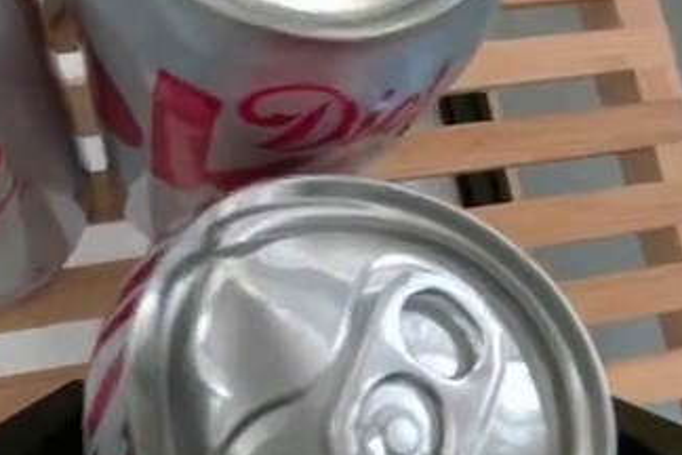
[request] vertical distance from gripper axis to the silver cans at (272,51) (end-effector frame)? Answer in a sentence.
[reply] To bring the jaws onto the silver cans at (272,51) vertically in the wrist view, the gripper should travel 5.5 centimetres up.
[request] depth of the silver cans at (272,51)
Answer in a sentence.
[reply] Measured from the camera, the silver cans at (272,51) are 7.9 centimetres away.
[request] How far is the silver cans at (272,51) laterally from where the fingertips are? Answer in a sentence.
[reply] The side offset from the fingertips to the silver cans at (272,51) works out to 0.8 centimetres left.
